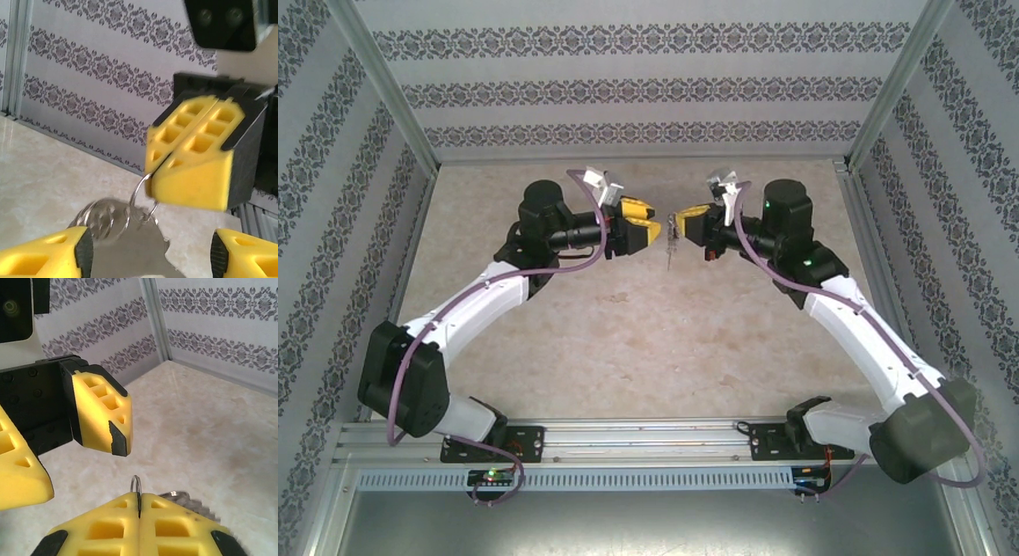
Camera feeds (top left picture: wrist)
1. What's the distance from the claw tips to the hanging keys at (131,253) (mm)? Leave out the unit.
29
